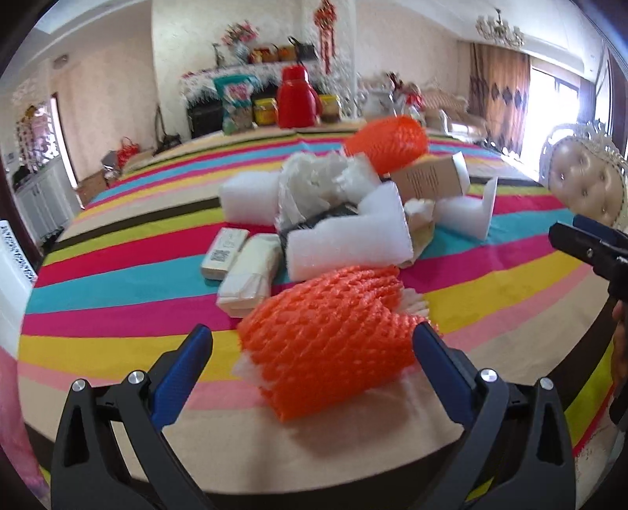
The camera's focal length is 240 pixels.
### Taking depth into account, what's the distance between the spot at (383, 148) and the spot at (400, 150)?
2.1 cm

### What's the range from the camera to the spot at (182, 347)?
8.5 cm

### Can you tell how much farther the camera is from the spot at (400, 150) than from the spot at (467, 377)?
19.0 cm

